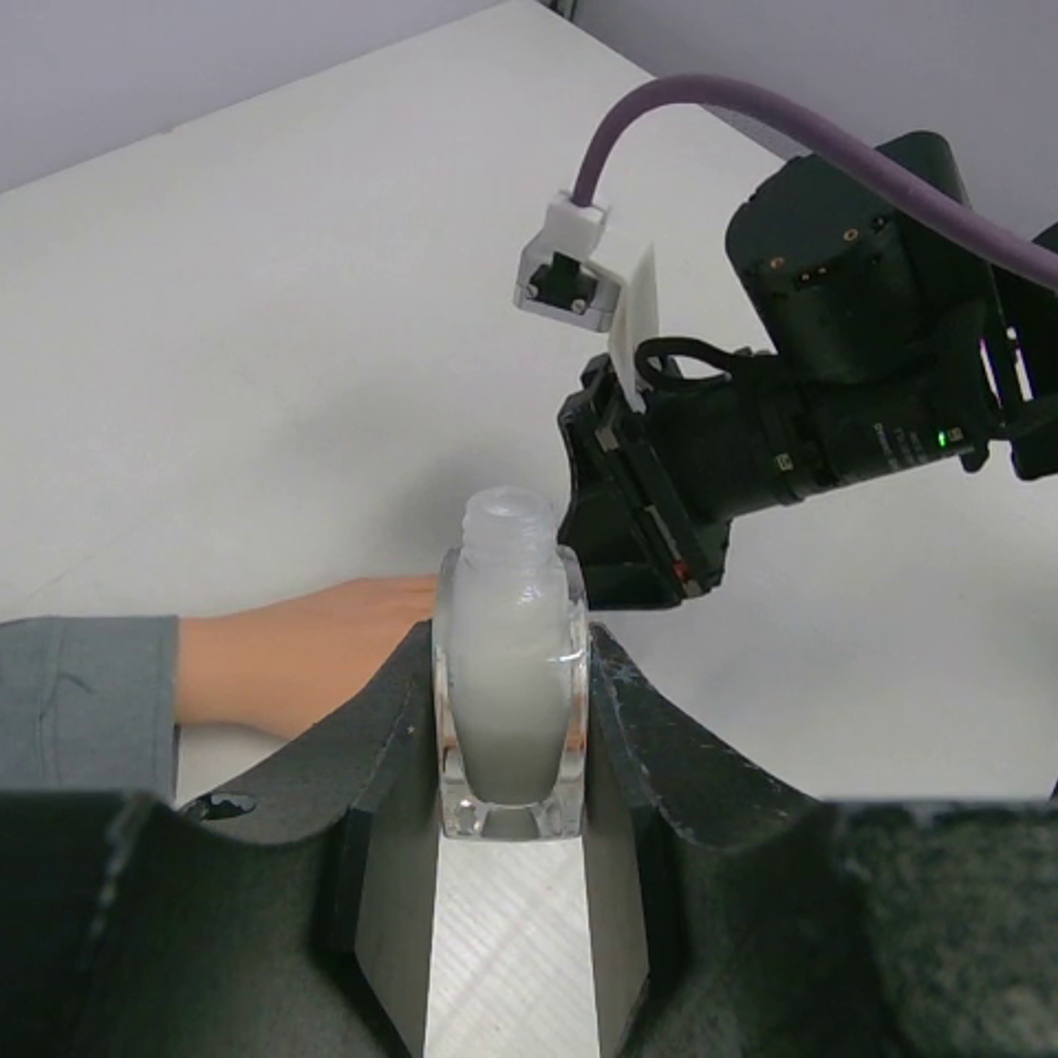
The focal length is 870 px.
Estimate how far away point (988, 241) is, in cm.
20.0
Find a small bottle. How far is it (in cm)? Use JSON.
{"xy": [510, 607], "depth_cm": 11.7}
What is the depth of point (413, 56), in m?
0.718
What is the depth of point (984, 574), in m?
0.537
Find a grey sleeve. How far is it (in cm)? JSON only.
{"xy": [49, 704], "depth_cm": 33.1}
